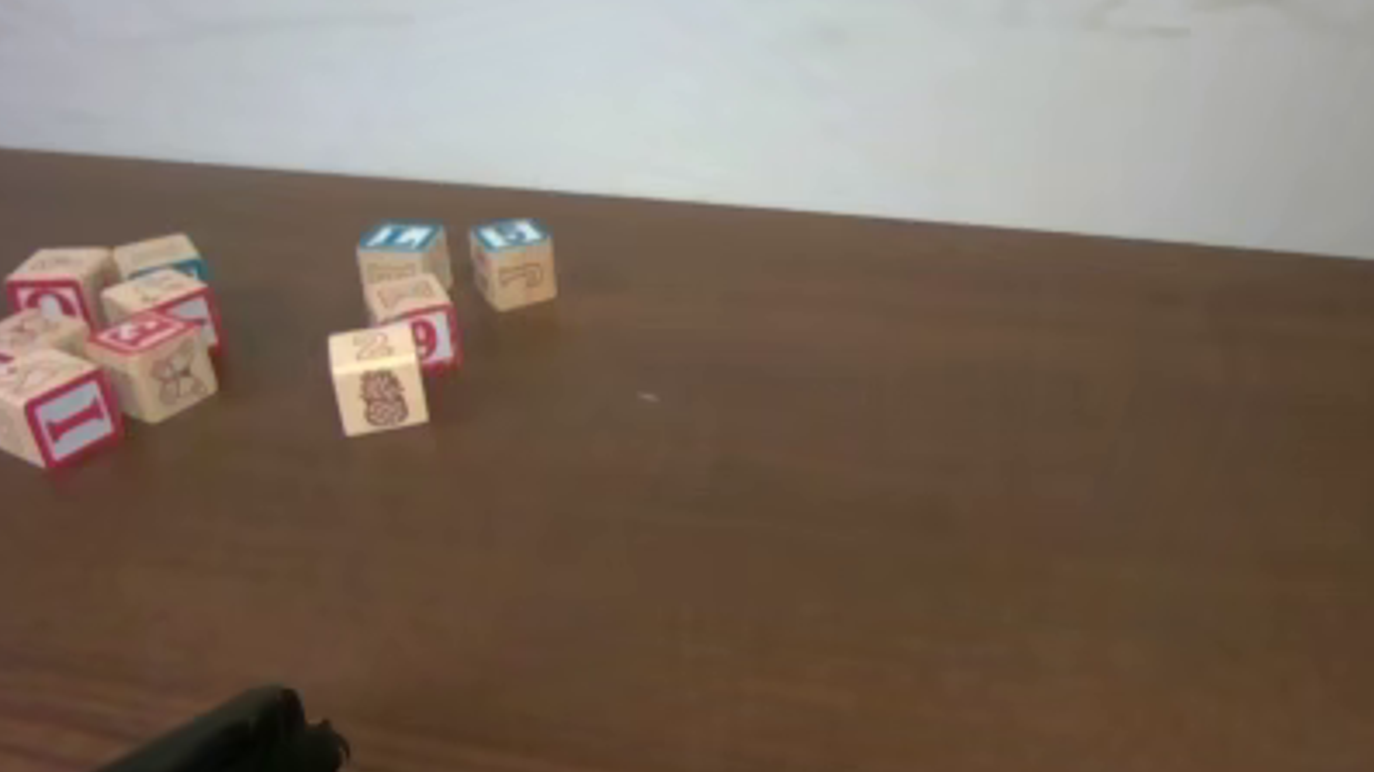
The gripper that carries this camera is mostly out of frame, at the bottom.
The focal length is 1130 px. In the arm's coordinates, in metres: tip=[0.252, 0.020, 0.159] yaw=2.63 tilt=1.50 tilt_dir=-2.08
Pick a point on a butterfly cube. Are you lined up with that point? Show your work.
Butterfly cube: at (46, 406)
Where the gripper would land, going straight down: below the image
Offset right in the image ≈ -0.281 m
Offset up in the image ≈ 0.264 m
Image right, in the arm's axes = (cos(yaw), sin(yaw)) = (cos(2.63), sin(2.63)) = (-0.872, 0.490)
Image up, in the arm's axes = (-sin(yaw), cos(yaw)) = (-0.490, -0.872)
Move = offset right × image right + offset up × image up = -0.281 × (-0.872, 0.490) + 0.264 × (-0.490, -0.872) = (0.116, -0.368) m
Target = tip + move = (0.252, 0.020) + (0.116, -0.368) = (0.368, -0.348) m
Distance to move = √(0.116² + (-0.368)²) = 0.386 m
Lined up (within 0.02 m)? 0.386 ≥ 0.02, so no
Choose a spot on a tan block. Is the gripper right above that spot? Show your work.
Tan block: at (368, 354)
Where the gripper would land, going straight down: below the image
Offset right in the image ≈ -0.179 m
Offset up in the image ≈ 0.299 m
Image right, in the arm's axes = (cos(yaw), sin(yaw)) = (cos(2.63), sin(2.63)) = (-0.872, 0.490)
Image up, in the arm's axes = (-sin(yaw), cos(yaw)) = (-0.490, -0.872)
Move = offset right × image right + offset up × image up = -0.179 × (-0.872, 0.490) + 0.299 × (-0.490, -0.872) = (0.010, -0.348) m
Target = tip + move = (0.252, 0.020) + (0.010, -0.348) = (0.262, -0.328) m
Distance to move = √(0.010² + (-0.348)²) = 0.348 m
Lined up (within 0.02 m)? 0.348 ≥ 0.02, so no
